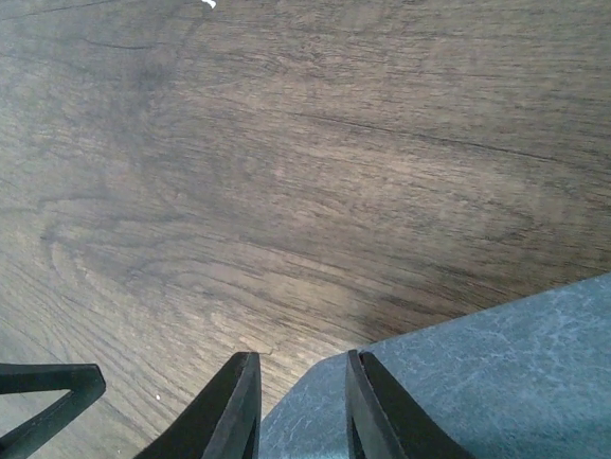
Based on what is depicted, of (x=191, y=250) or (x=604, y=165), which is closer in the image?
(x=604, y=165)

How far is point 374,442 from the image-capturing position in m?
0.069

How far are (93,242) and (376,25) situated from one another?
25.0 cm

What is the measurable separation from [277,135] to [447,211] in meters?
0.092

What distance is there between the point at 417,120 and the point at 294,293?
99 millimetres

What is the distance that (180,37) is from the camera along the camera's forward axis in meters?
0.244

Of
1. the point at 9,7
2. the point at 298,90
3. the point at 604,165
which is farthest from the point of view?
the point at 9,7

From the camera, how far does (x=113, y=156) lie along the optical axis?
28.7 cm

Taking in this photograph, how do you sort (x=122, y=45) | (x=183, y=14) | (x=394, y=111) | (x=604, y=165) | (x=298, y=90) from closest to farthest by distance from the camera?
1. (x=604, y=165)
2. (x=394, y=111)
3. (x=298, y=90)
4. (x=183, y=14)
5. (x=122, y=45)

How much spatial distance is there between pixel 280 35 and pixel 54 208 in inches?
9.93

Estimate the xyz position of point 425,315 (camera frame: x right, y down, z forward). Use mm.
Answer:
(49, 35, 170)

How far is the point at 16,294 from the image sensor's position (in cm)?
39.0

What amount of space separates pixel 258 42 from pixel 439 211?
0.126 meters

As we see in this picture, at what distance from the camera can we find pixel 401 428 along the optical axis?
61mm

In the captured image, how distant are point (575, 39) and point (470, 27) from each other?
3.5 cm

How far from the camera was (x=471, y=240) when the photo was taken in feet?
0.520

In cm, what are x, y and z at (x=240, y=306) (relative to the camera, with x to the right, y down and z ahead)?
(-3.6, 4.2, 22.7)

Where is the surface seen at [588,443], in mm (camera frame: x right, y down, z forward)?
(46, 35, 68)

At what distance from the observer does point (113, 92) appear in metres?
0.284

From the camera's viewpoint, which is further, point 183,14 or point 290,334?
point 183,14

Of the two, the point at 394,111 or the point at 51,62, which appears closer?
the point at 394,111

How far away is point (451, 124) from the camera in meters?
0.160

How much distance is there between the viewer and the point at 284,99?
0.667ft
